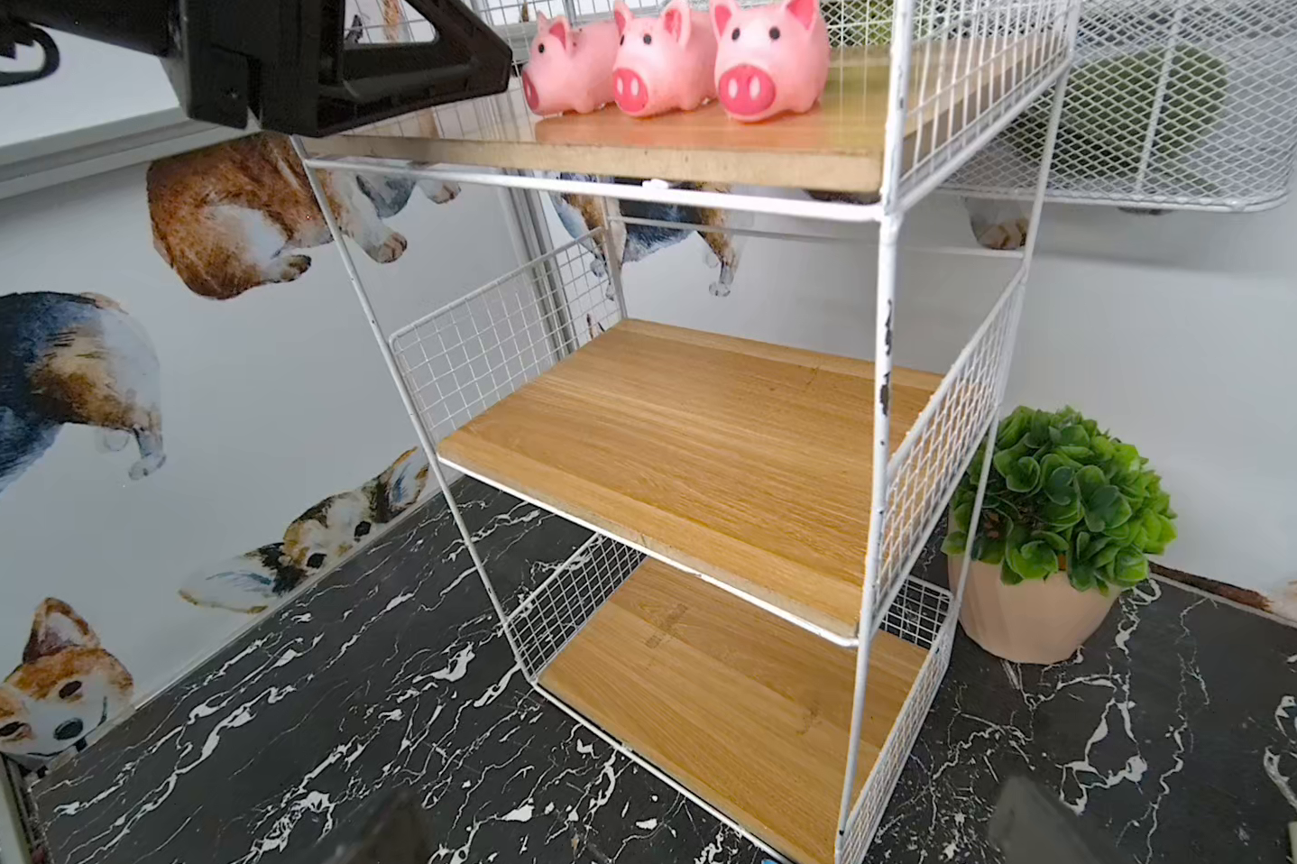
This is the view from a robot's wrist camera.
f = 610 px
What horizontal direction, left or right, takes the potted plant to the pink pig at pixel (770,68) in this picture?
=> left
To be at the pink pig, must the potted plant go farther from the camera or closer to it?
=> closer
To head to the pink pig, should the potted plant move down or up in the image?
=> up
